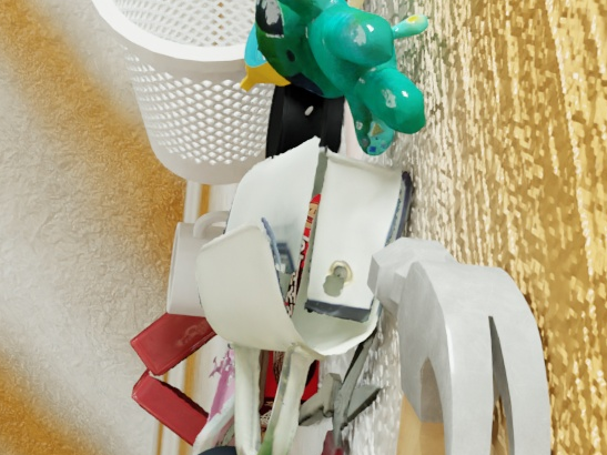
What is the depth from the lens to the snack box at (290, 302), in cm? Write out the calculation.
Edges: (315, 192), (302, 404)
Real span parallel to the image plane: about 16.1 cm
Span in pixels = sqrt((315 - 302)^2 + (404 - 192)^2) = 212 px
Focal length: about 1020 px
Distance = focal length * real span / span in pixels = 1020 * 16.1 / 212 = 77.5 cm
